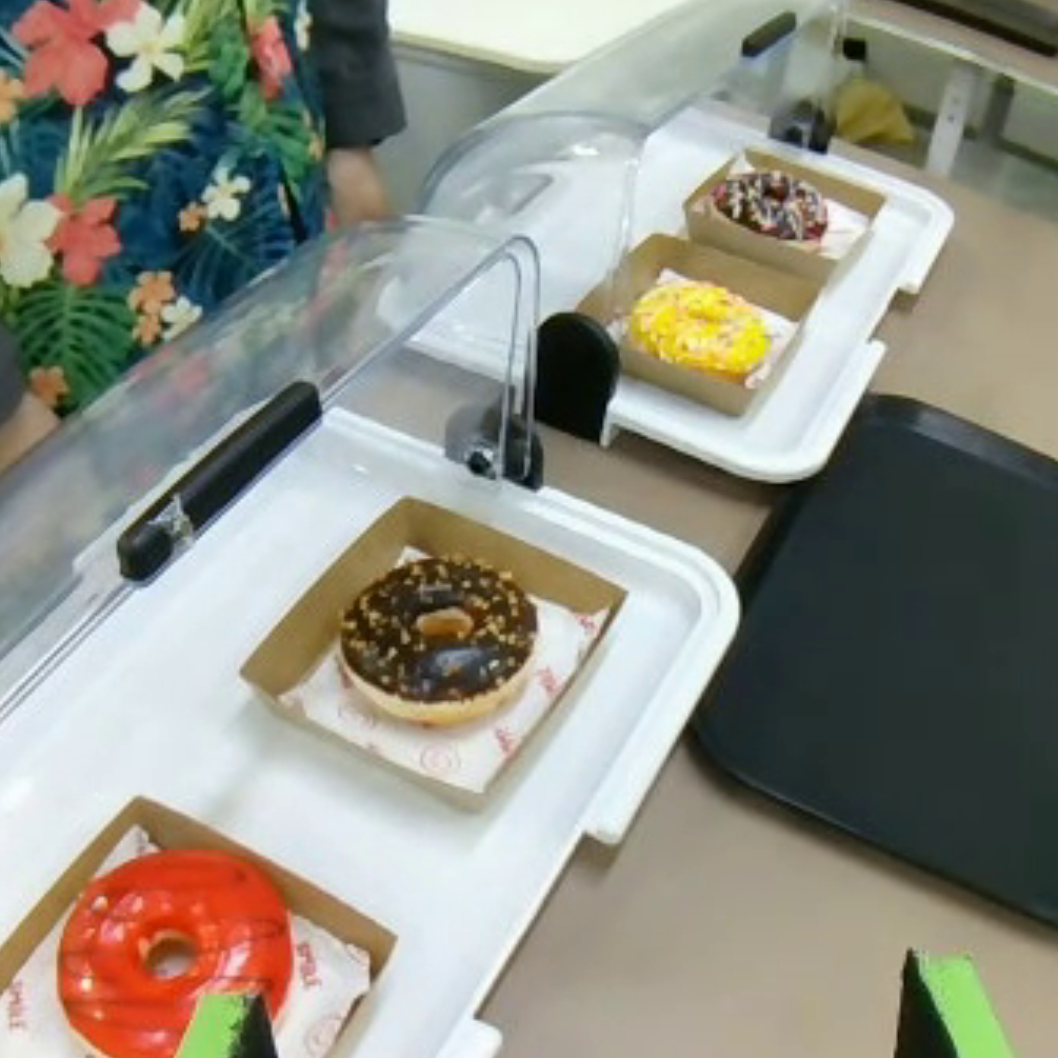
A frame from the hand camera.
**To fix the centring error on the red-glazed donut at (203, 911), should the camera be rotated right or left?**
left

**To crop away whatever lies beyond the red-glazed donut at (203, 911), on the side opposite the crumb-topped donut at (443, 633), which edge of the image would you trim, right or left?**
left

**Along the camera's left-right direction, which way would the crumb-topped donut at (443, 633) have to move to get farther from the yellow donut at (702, 326): right or left?**
left

**Suppose the image is mirrored across its vertical midline. Is the black tray at (955, 674) then right or left of centre?**
left

**To tow the black tray at (955, 674) toward the nearer side edge of the picture, do you pull it left?**
no

**Which side of the frame should the arm head for if it wants to touch the yellow donut at (702, 326): left or right?**
right

